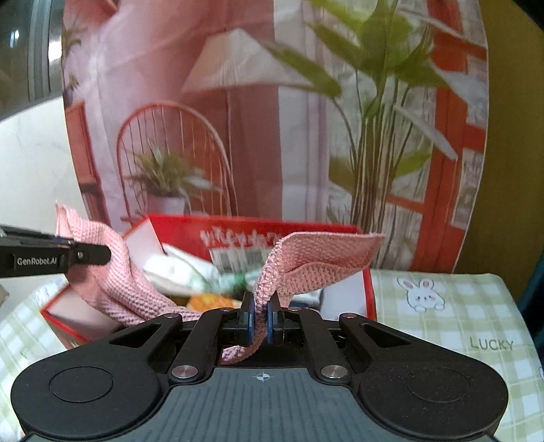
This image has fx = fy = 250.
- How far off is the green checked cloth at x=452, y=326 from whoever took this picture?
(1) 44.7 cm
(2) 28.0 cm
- 2
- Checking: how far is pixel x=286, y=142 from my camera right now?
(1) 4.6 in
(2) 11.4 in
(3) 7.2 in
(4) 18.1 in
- 4
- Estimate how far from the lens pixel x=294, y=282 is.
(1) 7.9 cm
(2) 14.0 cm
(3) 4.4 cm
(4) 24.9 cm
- 2
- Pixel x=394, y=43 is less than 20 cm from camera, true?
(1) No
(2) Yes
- 1
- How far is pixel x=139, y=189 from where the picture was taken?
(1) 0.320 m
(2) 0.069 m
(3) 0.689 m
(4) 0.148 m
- 3
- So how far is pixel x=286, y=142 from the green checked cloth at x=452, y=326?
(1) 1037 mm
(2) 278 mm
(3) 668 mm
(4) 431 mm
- 4
